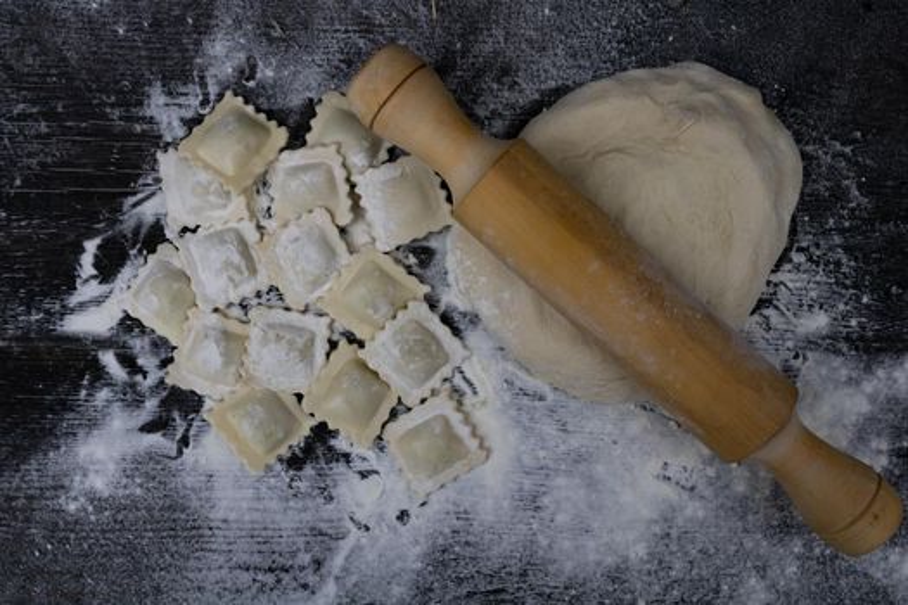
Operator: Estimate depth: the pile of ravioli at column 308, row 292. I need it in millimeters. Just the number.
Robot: 822
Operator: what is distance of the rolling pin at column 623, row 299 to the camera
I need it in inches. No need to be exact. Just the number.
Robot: 27
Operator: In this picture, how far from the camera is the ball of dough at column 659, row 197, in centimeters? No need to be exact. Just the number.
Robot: 75
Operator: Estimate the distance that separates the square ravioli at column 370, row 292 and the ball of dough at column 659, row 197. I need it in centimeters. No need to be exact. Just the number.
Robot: 18
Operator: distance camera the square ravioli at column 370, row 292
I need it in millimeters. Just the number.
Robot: 813
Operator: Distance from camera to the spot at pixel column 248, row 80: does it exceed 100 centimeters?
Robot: no
